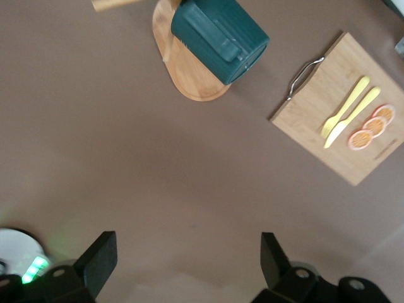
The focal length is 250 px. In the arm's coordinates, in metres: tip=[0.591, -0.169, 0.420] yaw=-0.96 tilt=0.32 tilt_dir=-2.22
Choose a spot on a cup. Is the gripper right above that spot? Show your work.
Cup: pixel (218, 37)
Where the gripper would land: (180, 110)
Error right in the image ~ 0.043 m
Error up in the image ~ 0.136 m
Image right, in the arm's axes = (cos(yaw), sin(yaw)) = (cos(-0.96), sin(-0.96)) = (0.574, -0.819)
Image up, in the arm's axes = (-sin(yaw), cos(yaw)) = (0.819, 0.574)
Move = error right * image right + error up * image up = 0.043 * (0.574, -0.819) + 0.136 * (0.819, 0.574) = (0.136, 0.043) m
Target = tip + move = (0.591, -0.169) + (0.136, 0.043) = (0.727, -0.126) m
Distance to move = sqrt(0.136**2 + 0.043**2) = 0.143 m
Lined up (within 0.02 m)? 0.143 >= 0.02, so no
